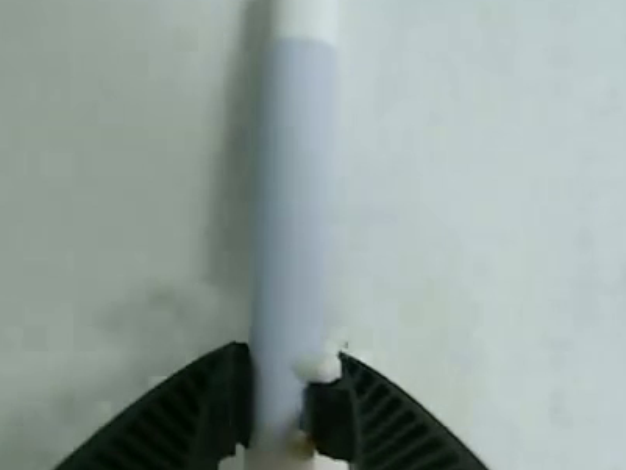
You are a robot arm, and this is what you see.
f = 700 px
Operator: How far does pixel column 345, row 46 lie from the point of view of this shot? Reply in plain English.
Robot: Looks like 5.6 in.
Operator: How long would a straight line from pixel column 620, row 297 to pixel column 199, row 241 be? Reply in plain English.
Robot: roughly 3.5 in
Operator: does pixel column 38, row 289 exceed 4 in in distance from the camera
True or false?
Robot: True
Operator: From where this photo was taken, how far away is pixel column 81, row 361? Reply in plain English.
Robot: I'd say 5.7 in.
